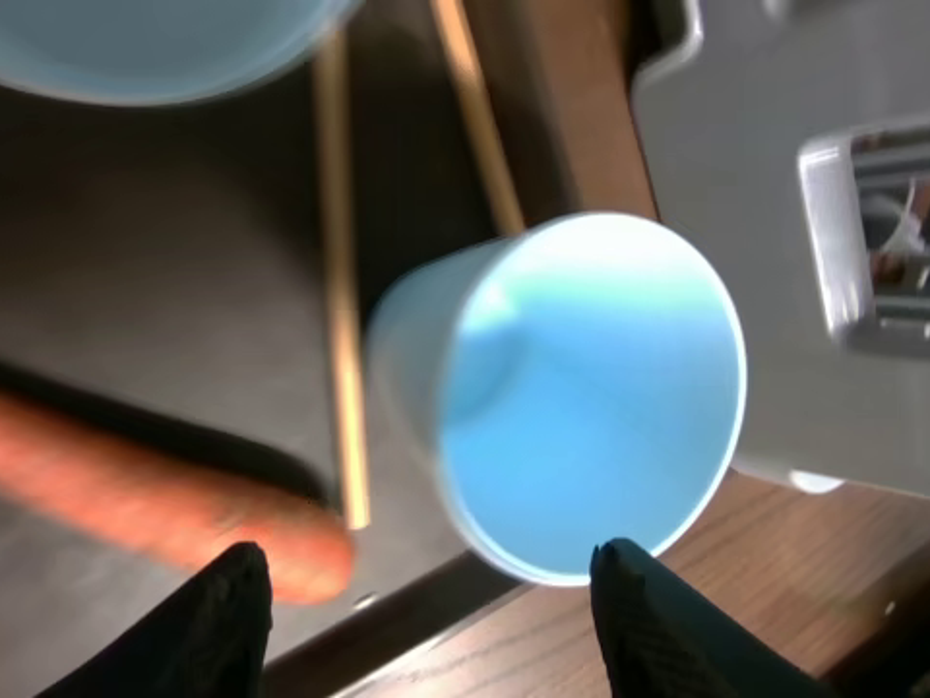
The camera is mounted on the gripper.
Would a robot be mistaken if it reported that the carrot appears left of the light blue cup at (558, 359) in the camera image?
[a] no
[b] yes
[a] no

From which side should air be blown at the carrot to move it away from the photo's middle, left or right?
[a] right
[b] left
[a] right

